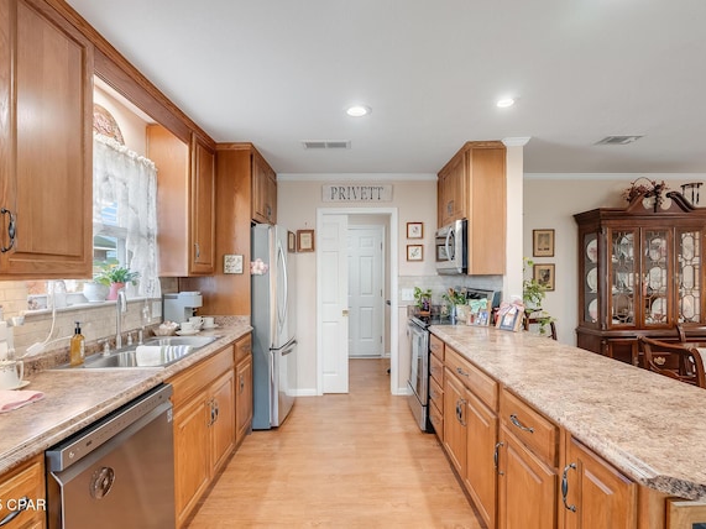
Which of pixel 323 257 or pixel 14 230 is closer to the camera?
pixel 14 230

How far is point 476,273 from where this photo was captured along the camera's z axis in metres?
3.04

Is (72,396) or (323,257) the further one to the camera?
(323,257)

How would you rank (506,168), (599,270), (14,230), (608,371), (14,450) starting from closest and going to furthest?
(14,450), (14,230), (608,371), (506,168), (599,270)

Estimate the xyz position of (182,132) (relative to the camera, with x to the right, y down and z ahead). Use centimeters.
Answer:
(-121, -93, 258)

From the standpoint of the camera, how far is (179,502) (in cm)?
182

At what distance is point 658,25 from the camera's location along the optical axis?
5.20 ft

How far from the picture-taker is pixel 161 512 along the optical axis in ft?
5.30

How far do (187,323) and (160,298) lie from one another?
1.09 feet

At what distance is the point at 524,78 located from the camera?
202 cm

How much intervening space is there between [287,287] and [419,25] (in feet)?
8.66

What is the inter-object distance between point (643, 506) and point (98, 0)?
246cm

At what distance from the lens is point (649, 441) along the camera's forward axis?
984 mm

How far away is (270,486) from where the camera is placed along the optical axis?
2372mm

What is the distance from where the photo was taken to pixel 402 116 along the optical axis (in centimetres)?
253

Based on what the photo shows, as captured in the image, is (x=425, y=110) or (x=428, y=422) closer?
(x=425, y=110)

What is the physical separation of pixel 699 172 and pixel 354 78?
169 inches

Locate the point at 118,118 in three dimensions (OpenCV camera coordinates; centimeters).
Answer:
(-154, -96, 239)

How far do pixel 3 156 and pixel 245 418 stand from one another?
2386 mm

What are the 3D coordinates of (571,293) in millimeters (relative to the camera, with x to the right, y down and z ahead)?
(2445, 324, 4086)

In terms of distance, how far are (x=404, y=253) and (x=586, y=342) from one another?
213 centimetres

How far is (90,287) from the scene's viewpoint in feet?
7.18

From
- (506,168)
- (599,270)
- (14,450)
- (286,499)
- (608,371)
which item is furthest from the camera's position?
(599,270)
